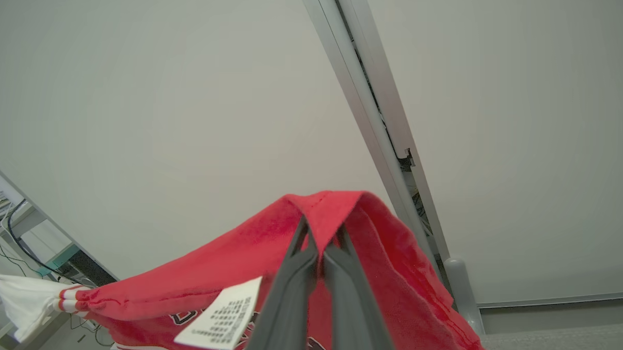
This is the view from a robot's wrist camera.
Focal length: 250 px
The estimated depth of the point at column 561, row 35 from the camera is 0.28 meters.
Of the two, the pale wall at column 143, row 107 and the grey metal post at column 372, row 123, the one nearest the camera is the grey metal post.
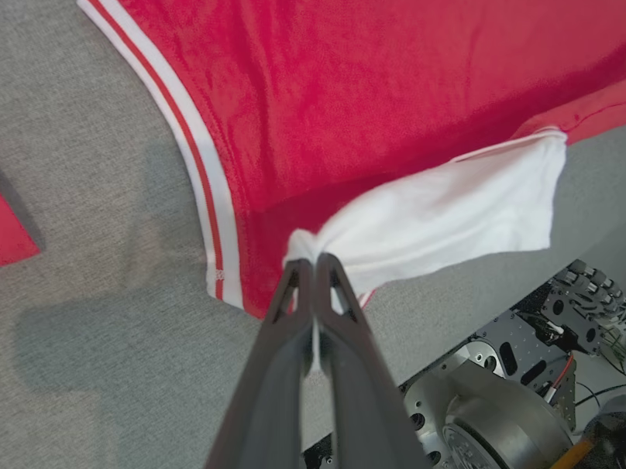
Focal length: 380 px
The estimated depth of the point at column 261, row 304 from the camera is 0.20 meters.
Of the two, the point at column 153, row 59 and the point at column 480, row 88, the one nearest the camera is the point at column 153, row 59.
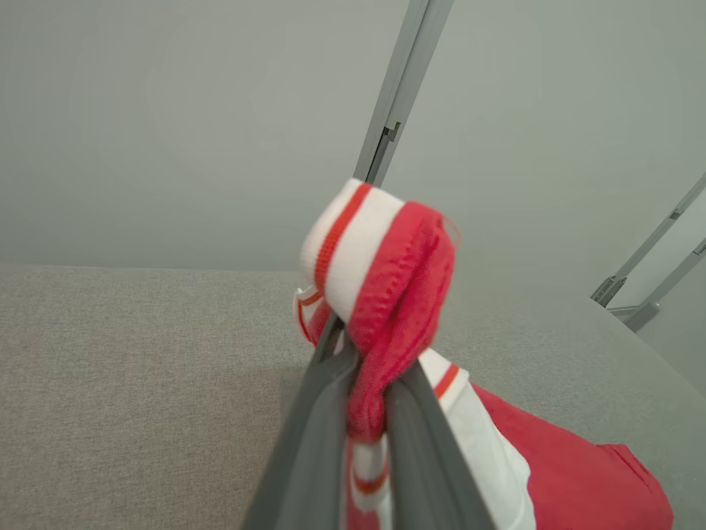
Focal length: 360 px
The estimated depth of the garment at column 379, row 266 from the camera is 0.08 meters.
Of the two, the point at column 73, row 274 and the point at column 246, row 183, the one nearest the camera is the point at column 73, row 274.
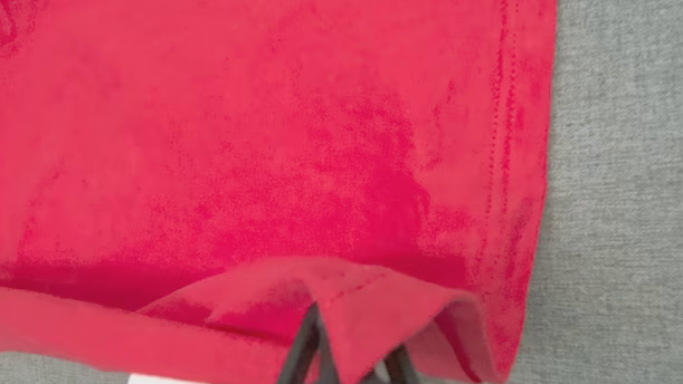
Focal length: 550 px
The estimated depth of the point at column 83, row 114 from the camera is 0.27 meters.
